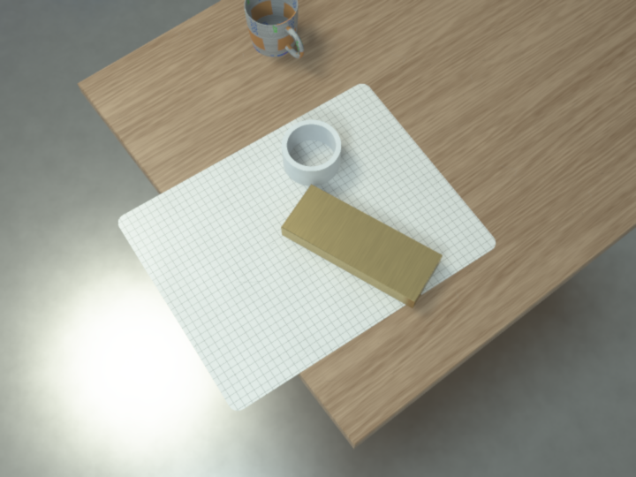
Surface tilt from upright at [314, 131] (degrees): 0 deg
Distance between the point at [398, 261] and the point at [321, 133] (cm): 25.0 cm
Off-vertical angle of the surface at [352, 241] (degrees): 90 deg
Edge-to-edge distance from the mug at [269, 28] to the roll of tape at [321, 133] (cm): 12.8 cm
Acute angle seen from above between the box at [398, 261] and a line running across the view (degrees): 32 deg
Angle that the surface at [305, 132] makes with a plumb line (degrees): 0 deg
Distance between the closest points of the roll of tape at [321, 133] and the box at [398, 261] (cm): 1.2 cm
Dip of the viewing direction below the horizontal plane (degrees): 65 deg
